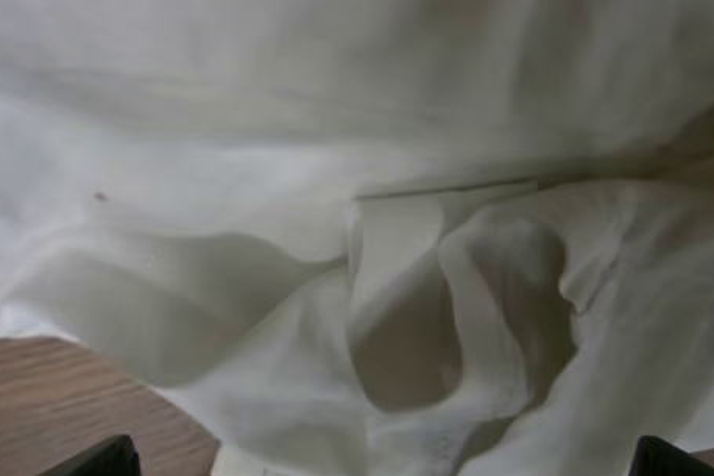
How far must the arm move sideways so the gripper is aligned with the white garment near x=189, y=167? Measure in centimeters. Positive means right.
-4.3

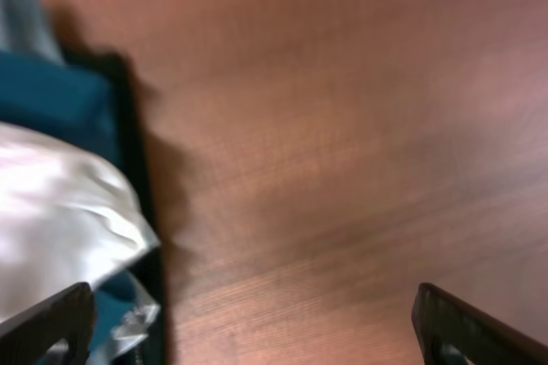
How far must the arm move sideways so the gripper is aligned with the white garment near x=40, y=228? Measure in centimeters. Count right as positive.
-9.9

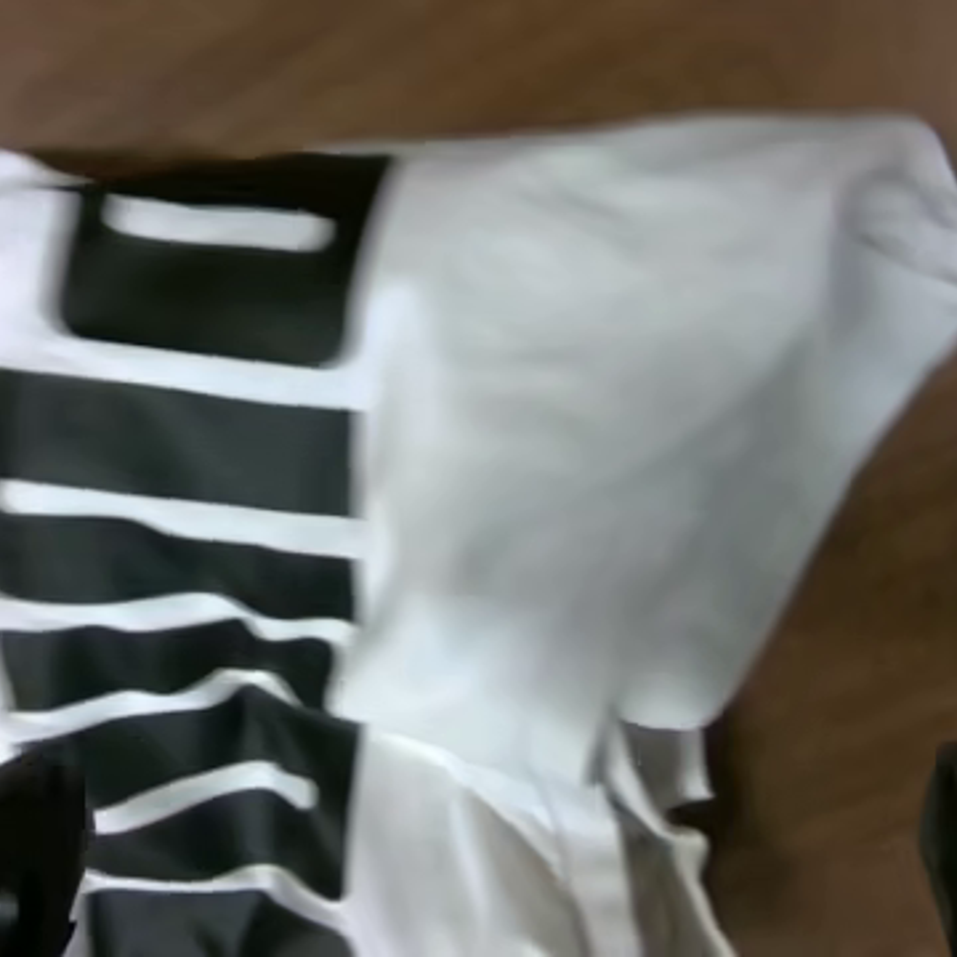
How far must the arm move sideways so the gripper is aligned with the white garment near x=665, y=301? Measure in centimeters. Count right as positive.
3.2

